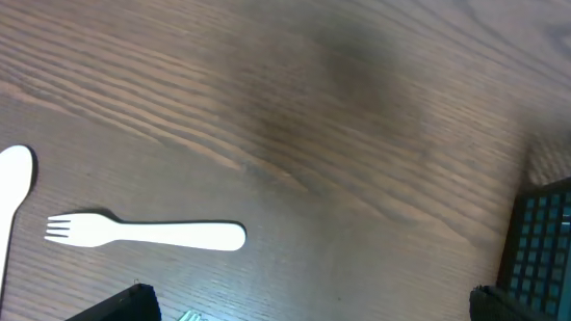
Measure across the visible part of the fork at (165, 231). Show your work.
True size ~ 16.0 cm
Endpoints: (47, 228), (245, 234)
Size in pixels = sqrt((245 - 47)**2 + (234 - 228)**2) = 198 px
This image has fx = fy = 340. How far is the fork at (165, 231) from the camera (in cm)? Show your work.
Distance = focal length * true size / size in pixels = 340 * 16.0 / 198 = 27.5 cm
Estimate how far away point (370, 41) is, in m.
0.33
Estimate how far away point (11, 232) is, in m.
0.27
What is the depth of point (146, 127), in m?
0.29
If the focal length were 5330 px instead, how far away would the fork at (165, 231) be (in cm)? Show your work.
Distance = focal length * true size / size in pixels = 5330 * 16.0 / 198 = 430.7 cm
